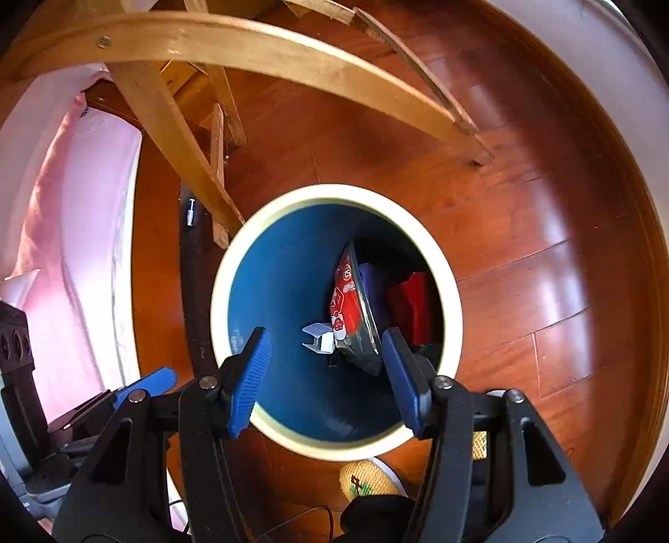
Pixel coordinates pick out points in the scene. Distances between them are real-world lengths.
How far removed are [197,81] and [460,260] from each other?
1.304 m

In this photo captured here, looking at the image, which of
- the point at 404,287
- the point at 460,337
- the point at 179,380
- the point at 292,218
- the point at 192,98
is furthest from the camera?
the point at 192,98

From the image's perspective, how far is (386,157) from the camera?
450 mm

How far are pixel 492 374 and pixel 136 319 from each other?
0.568m

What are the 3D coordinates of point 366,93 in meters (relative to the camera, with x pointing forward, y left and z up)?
(0.193, -0.035, 0.153)

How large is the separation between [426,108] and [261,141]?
1.648 ft

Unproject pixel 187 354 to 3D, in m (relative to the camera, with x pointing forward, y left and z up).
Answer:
(0.397, 0.254, -0.164)

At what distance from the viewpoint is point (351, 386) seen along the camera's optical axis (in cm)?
31.3

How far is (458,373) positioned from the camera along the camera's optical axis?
13.31 inches

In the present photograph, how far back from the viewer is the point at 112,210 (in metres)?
0.319

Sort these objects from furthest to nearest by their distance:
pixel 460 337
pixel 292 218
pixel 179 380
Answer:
pixel 179 380 > pixel 292 218 > pixel 460 337

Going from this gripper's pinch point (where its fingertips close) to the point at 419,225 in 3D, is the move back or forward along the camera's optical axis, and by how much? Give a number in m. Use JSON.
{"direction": "forward", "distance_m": 0.057}

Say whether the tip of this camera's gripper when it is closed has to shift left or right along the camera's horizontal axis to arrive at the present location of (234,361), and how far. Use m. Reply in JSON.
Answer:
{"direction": "left", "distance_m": 0.039}

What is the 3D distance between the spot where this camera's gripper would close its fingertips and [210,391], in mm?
69

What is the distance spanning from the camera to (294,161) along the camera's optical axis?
0.544 m

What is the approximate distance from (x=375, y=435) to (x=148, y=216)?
0.498 meters

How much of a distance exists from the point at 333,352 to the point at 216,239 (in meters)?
0.253

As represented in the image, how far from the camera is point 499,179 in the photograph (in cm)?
34.8

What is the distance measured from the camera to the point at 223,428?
6.7cm

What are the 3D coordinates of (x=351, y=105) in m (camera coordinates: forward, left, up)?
(0.503, -0.053, 0.360)

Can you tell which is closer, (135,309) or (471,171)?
(135,309)

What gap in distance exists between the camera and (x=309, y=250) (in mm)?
312

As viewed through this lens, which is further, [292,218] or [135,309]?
[135,309]

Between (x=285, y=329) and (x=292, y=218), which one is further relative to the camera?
(x=285, y=329)

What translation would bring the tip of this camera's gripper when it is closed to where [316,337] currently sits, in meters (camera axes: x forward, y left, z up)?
(0.223, 0.017, -0.066)

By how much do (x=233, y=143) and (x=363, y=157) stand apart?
1.382 ft

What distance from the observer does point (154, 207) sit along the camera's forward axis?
0.416m
